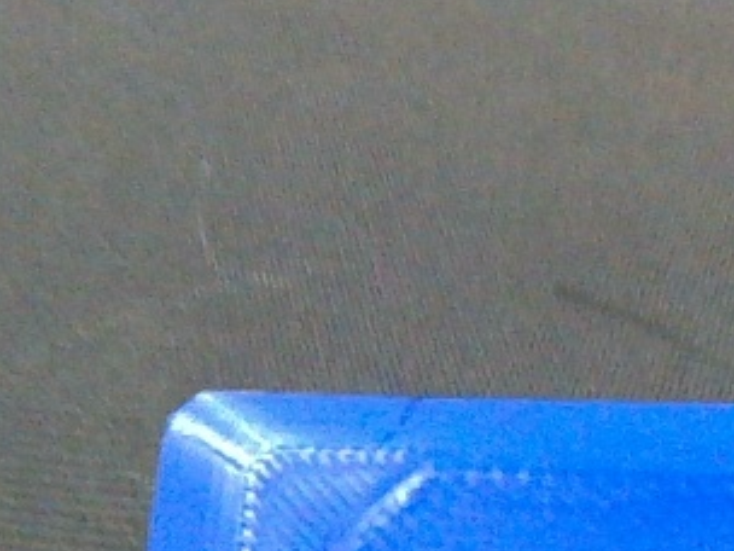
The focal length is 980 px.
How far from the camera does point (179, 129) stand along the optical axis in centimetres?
24.1

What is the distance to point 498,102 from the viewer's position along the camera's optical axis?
0.253m

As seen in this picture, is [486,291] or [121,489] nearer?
[121,489]

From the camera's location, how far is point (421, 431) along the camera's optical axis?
68 mm

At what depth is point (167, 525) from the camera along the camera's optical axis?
0.065 metres

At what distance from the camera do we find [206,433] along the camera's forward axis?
68 mm

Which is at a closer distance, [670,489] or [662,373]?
[670,489]

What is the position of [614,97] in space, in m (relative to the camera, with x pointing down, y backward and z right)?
(-0.046, -0.256, 0.064)

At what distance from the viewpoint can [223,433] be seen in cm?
6.8

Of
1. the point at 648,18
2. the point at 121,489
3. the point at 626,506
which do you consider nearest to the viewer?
the point at 626,506

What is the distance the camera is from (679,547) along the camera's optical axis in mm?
64

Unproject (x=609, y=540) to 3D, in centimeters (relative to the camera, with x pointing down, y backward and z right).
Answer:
(1.8, -6.4, 1.6)

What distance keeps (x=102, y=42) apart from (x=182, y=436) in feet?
0.713

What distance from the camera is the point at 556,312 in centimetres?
20.6

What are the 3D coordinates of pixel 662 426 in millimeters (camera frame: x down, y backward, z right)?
(11, -69, 21)

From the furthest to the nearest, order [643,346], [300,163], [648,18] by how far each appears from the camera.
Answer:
[648,18], [300,163], [643,346]

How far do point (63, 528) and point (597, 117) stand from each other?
162mm

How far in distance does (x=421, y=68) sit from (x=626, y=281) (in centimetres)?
8.5

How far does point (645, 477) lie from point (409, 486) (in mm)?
16

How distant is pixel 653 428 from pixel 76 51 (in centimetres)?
22.6

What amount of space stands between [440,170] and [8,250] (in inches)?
3.92

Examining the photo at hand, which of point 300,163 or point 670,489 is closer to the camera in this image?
point 670,489

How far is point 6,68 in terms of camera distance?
10.04 inches
